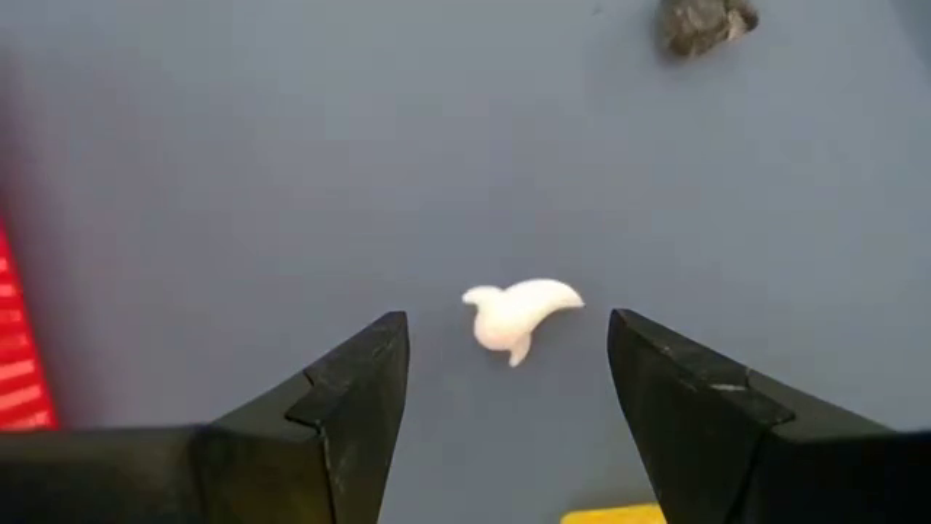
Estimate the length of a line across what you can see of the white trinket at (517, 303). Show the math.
Real size ≈ 2.7 cm
Edge pixels: (477, 341), (546, 278)
Size in the image = √((546 − 477)² + (341 − 278)²) = 93 px
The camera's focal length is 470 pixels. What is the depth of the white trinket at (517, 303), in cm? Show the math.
Distance from the camera = focal length × real size ÷ size in the image = 470 × 2.7 ÷ 93 = 13.6 cm
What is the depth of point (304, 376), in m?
0.07
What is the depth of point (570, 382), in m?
0.14
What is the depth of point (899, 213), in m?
0.14
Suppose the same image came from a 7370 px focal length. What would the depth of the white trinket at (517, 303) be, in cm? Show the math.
Distance from the camera = focal length × real size ÷ size in the image = 7370 × 2.7 ÷ 93 = 214.0 cm
